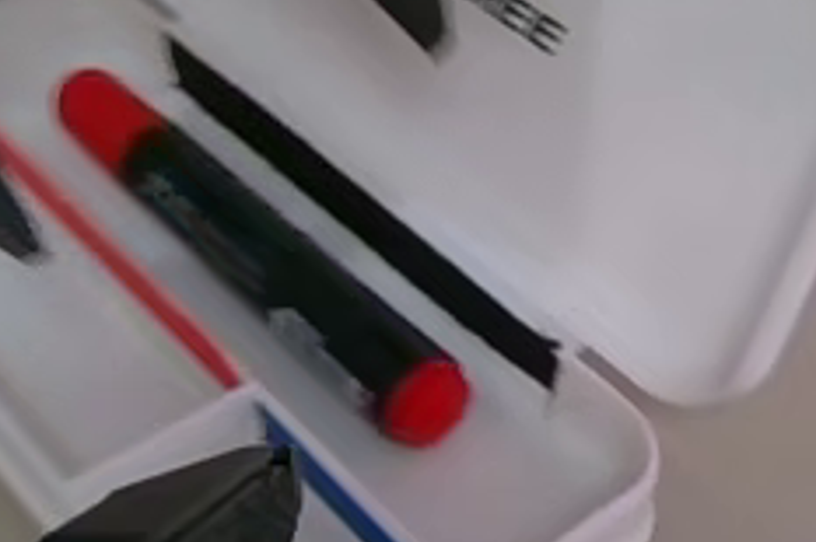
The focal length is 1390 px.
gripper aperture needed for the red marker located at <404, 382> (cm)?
1.7 cm
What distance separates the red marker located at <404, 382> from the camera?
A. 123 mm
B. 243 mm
B
